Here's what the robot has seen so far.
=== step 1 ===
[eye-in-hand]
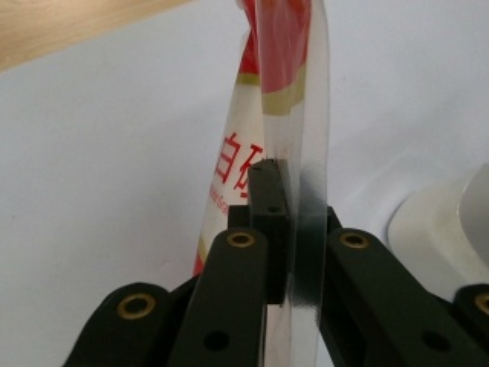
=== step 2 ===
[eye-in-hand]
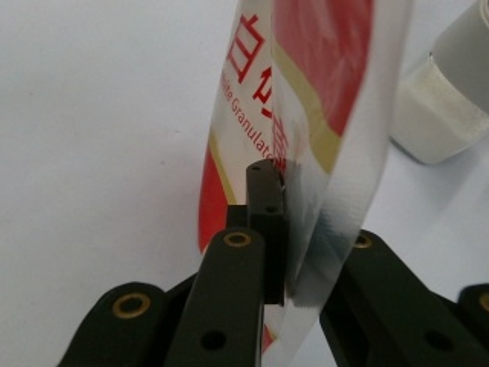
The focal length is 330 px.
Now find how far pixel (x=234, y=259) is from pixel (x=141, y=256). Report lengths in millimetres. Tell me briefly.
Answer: Looks like 128 millimetres.
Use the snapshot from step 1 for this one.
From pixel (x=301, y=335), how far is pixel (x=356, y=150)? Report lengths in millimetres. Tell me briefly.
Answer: Best guess: 221 millimetres.
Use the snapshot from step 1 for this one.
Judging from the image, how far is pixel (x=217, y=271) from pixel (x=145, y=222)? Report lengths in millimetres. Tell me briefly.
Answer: Looks like 152 millimetres.
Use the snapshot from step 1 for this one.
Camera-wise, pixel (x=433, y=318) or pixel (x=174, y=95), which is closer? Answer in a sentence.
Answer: The closer one is pixel (x=433, y=318).
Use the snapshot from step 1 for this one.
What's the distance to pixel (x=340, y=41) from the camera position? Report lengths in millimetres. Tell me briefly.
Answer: 301 millimetres from the camera.
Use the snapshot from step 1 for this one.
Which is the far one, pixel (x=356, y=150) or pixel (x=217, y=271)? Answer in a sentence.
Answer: Pixel (x=356, y=150) is farther.
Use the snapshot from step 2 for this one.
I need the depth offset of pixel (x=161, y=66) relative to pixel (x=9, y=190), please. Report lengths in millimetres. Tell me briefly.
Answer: 59 millimetres more distance.
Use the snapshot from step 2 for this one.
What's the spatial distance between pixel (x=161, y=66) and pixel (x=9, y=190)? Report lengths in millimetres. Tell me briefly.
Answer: Around 124 millimetres.
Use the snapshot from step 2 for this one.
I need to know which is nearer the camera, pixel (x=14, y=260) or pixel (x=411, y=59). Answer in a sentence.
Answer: It's pixel (x=14, y=260).
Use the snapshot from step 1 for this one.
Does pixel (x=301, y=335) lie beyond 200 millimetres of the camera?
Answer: no
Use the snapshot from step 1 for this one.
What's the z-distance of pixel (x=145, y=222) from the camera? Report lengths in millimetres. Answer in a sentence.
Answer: I'd say 207 millimetres.
